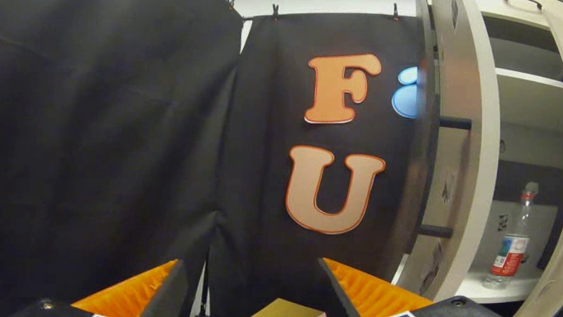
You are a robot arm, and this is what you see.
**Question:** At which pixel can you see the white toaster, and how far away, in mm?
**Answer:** I can't see the white toaster here.

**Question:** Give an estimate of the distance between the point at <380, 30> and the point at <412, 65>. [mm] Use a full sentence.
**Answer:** The real-world distance between the point at <380, 30> and the point at <412, 65> is approximately 225 mm.

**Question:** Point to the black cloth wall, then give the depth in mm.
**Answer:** <55, 107>, 391 mm

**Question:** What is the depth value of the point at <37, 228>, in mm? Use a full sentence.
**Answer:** In this image, the depth of the point at <37, 228> is roughly 362 mm.

